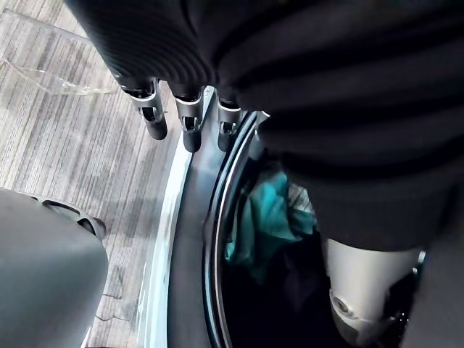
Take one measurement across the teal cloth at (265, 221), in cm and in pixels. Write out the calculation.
Real span ≈ 13.0 cm
Opposite edges: (227, 260), (287, 201)
Span in the image = √((287 - 227)² + (260 - 201)²) = 84 px
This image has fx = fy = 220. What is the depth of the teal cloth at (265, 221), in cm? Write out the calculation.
Distance from the camera = focal length × real span / span in the image = 220 × 13.0 / 84 = 34.0 cm
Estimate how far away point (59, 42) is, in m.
0.542
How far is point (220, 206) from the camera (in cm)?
28.3
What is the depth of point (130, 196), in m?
0.549
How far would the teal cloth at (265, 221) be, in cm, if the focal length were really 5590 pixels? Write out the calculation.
Distance from the camera = focal length × real span / span in the image = 5590 × 13.0 / 84 = 865.1 cm
